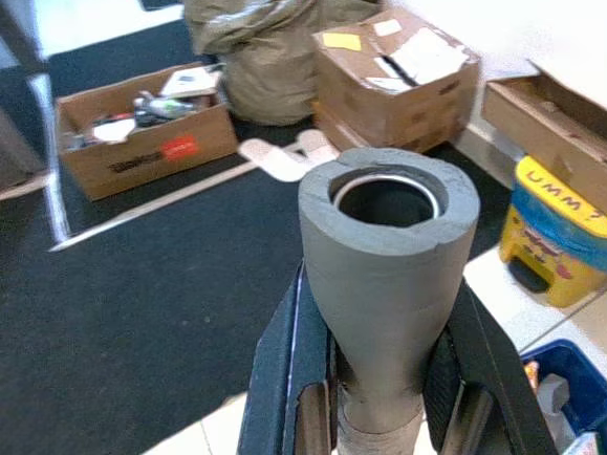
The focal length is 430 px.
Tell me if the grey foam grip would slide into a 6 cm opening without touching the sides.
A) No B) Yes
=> B)
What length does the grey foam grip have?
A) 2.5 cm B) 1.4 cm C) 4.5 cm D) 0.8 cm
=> C)
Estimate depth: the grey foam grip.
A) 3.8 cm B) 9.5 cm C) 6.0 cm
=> C)
